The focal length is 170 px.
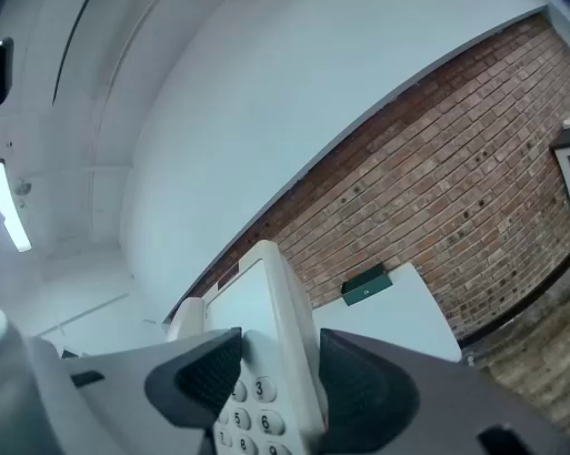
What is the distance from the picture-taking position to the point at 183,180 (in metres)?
1.167

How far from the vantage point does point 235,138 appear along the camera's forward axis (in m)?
0.919

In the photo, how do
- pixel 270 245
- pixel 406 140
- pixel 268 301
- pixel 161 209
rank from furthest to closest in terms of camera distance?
1. pixel 161 209
2. pixel 406 140
3. pixel 270 245
4. pixel 268 301

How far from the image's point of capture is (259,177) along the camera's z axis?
89.1 cm

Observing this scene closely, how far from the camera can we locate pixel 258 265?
116mm

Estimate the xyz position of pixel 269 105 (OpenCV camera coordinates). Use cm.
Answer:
(-7.6, -64.7, 80.3)

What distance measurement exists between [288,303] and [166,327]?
10.610 ft

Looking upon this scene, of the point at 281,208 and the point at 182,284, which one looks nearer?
the point at 281,208

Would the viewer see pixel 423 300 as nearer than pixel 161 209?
Yes

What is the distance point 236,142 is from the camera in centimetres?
91.9

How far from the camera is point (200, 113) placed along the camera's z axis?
100.6cm

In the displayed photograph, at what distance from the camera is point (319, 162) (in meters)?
0.890

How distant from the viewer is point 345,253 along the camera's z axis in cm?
89.9

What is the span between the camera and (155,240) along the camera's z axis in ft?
5.082

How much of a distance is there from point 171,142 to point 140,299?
2.593 m

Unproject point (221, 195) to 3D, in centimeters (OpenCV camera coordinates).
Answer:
(-39.8, -20.6, 102.3)

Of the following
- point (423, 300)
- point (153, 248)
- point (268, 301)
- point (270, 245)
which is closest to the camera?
point (268, 301)

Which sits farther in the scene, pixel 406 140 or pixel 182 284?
pixel 182 284

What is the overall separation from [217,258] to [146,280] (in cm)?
176.7

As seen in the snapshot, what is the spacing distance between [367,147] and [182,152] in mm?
1248

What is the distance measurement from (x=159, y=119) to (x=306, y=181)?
1530 millimetres

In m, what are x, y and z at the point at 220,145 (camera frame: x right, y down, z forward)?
(-0.393, -0.516, 0.969)

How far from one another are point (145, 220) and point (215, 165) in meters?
1.326
